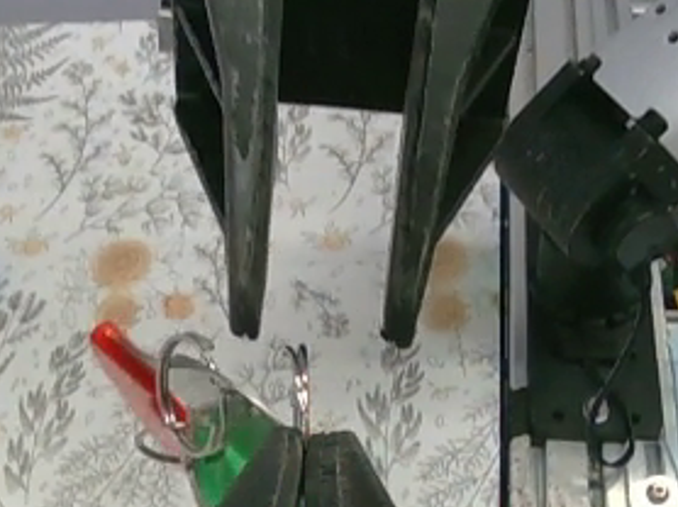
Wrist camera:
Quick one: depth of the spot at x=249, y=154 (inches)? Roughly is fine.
6 inches

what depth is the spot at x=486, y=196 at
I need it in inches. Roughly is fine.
25 inches

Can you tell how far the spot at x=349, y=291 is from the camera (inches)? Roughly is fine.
23 inches

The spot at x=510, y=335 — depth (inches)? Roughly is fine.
22 inches

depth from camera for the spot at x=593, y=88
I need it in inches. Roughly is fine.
18 inches

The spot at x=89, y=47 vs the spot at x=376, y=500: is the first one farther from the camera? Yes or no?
yes

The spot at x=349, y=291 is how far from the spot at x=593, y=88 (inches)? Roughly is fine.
8 inches

